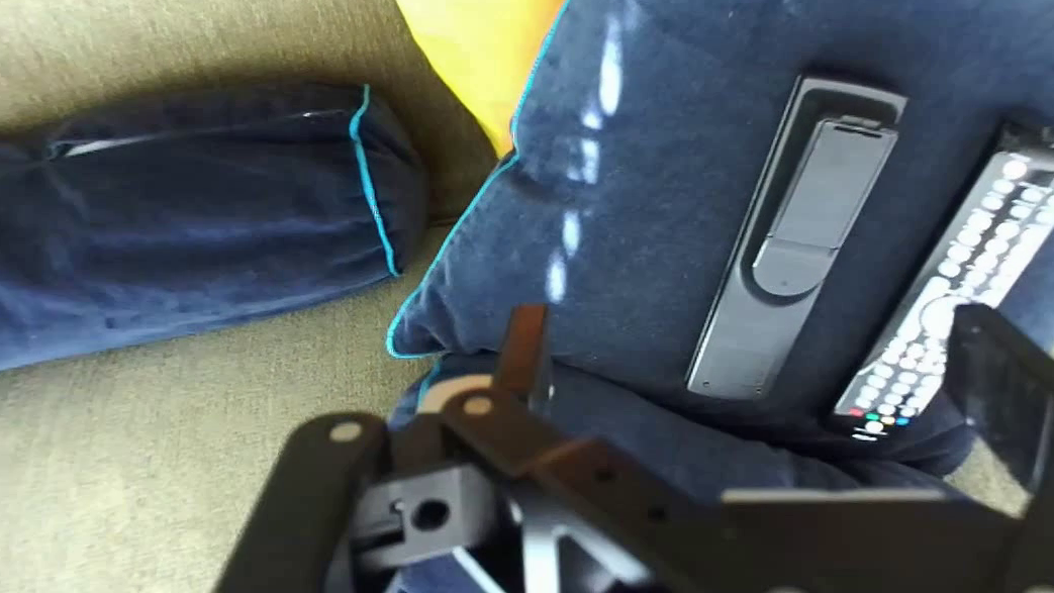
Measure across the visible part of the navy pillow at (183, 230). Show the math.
True span ≈ 17.7 cm
Opposite edges: (157, 96), (203, 330)
Apparent span = √((203 - 157)² + (330 - 96)²) = 238 px
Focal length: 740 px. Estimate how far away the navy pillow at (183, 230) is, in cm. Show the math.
Distance from the camera = focal length · true span / apparent span = 740 · 17.7 / 238 = 55.0 cm
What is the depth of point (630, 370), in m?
0.434
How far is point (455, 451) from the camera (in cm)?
11.2
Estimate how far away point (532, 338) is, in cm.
14.1
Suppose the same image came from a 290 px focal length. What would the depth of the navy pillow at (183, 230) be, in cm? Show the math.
Distance from the camera = focal length · true span / apparent span = 290 · 17.7 / 238 = 21.6 cm
